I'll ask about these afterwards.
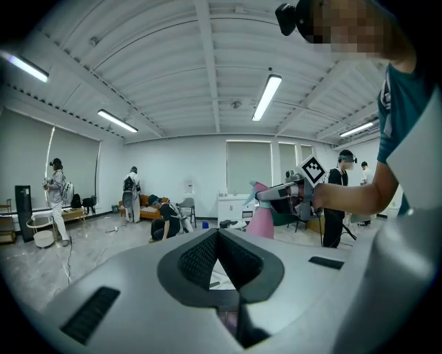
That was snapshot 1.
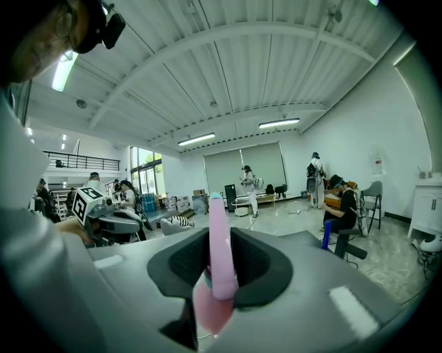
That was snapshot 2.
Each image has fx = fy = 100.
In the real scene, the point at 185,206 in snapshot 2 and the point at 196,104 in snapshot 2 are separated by 13.4 ft, point to point.
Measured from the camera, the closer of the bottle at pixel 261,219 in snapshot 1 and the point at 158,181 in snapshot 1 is the bottle at pixel 261,219 in snapshot 1.
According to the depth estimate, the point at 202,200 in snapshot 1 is 10.5 ft from the camera.
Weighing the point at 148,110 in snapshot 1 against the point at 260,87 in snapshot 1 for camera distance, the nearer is the point at 260,87 in snapshot 1.
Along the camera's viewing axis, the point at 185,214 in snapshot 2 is 13.0 ft out.
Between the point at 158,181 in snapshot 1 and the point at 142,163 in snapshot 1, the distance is 3.2 ft.
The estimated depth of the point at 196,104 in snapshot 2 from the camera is 6.5 ft.
